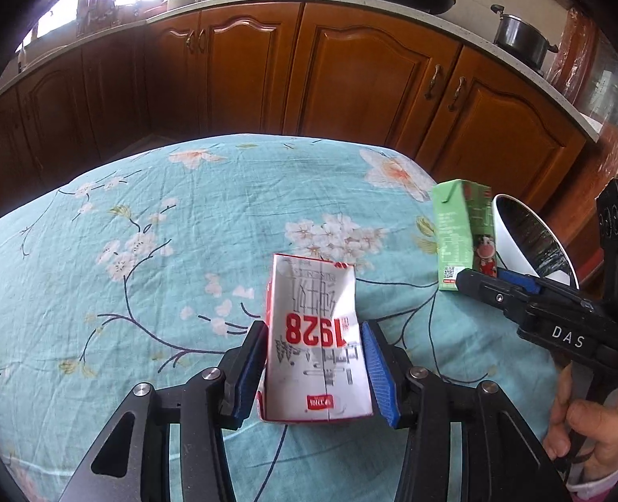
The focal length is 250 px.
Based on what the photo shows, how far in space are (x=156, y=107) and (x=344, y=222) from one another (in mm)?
1296

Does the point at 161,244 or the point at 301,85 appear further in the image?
the point at 301,85

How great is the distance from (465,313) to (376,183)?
167 millimetres

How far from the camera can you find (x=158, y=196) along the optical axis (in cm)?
21.6

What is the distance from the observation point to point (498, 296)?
0.443 ft

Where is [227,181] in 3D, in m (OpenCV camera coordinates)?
(-0.082, -0.070, 0.239)

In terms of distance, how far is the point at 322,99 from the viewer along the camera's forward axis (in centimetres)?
72.0

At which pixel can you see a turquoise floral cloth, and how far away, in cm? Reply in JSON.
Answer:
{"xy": [159, 246], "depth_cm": 18.2}

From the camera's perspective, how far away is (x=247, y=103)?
82.6 centimetres

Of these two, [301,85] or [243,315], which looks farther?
[301,85]

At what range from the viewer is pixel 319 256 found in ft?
0.646

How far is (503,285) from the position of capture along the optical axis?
0.133 meters

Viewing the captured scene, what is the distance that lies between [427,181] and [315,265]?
245mm

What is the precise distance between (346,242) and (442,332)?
0.355 ft

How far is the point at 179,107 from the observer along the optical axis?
3.031 feet

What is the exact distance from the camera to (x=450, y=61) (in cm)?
45.2

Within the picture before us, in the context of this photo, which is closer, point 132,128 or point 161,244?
point 161,244

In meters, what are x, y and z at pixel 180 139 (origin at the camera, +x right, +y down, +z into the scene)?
(-0.640, -0.553, 1.055)
